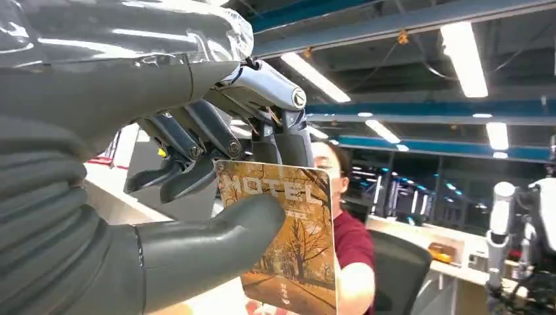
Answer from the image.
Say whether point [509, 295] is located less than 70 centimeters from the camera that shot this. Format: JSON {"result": false}
